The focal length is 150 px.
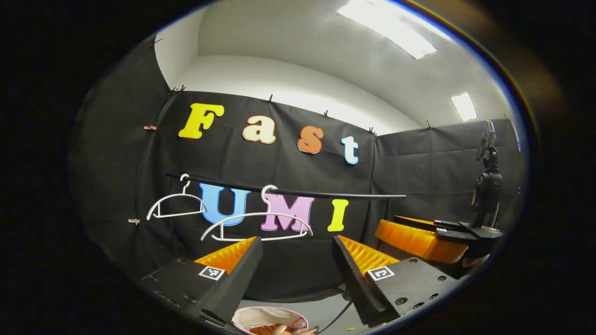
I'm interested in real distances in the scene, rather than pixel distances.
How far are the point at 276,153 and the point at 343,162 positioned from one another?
20.49 inches

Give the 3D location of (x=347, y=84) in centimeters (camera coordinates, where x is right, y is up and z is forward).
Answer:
(74.8, 147.1, 183.0)

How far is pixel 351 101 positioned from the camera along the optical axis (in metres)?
1.767

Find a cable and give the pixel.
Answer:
(338, 317)

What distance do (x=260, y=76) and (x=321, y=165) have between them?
1541mm

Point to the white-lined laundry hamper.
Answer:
[253,317]

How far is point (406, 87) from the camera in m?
1.499

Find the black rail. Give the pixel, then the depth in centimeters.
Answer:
[288, 191], 41.0 centimeters

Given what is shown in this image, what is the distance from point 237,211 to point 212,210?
0.165m

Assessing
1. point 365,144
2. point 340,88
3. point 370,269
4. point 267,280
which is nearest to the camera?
point 370,269

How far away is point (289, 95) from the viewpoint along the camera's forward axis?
5.089 feet

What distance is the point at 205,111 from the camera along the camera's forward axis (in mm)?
857

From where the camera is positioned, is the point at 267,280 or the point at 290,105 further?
the point at 290,105

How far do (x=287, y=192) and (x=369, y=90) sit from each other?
2510 millimetres

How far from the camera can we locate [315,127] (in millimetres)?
1116

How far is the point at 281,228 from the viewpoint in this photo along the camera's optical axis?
0.888 m

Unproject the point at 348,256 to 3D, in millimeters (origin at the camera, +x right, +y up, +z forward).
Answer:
(43, -85, 103)

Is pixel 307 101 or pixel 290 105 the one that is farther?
pixel 307 101

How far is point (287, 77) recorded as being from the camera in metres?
1.640

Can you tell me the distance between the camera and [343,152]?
1.143 m
